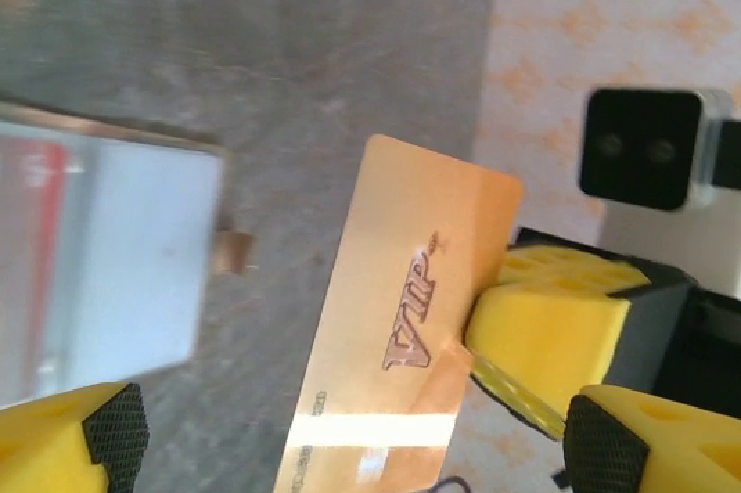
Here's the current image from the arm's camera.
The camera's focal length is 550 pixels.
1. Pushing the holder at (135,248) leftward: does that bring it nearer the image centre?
No.
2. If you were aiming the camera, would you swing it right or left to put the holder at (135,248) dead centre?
Left.
